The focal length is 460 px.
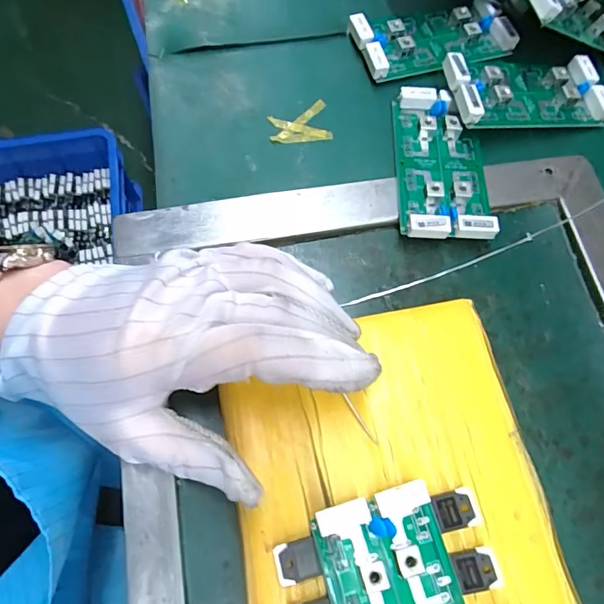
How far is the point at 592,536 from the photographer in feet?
0.72

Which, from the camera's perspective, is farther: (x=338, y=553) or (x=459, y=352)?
(x=459, y=352)

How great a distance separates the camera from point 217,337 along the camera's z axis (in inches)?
6.88

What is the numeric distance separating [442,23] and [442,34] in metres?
0.01

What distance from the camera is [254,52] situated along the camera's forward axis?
1.038 ft

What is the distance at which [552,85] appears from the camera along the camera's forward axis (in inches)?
11.91

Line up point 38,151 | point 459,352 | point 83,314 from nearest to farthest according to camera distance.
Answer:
1. point 83,314
2. point 459,352
3. point 38,151

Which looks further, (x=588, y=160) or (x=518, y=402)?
(x=588, y=160)

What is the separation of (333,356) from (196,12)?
28.8 centimetres

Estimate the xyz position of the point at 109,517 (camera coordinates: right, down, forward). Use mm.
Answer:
(-136, 152, 322)

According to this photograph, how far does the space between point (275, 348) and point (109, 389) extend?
0.07 m

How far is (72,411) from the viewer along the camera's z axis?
19.0 centimetres

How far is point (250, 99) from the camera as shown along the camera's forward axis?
11.80 inches

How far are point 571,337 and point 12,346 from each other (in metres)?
0.28

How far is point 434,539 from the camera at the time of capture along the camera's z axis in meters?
0.20

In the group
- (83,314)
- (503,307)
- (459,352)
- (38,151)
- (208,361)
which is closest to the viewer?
(208,361)

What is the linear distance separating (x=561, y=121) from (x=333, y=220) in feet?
0.55

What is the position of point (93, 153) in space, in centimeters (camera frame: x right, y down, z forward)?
(-46.5, -33.0, 101.4)

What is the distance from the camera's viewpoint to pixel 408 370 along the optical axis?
23.1cm

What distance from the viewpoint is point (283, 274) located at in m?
0.20

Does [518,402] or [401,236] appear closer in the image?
[518,402]

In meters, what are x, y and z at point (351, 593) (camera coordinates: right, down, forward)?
(0.020, 0.121, 0.189)

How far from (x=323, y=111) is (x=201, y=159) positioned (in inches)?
3.46
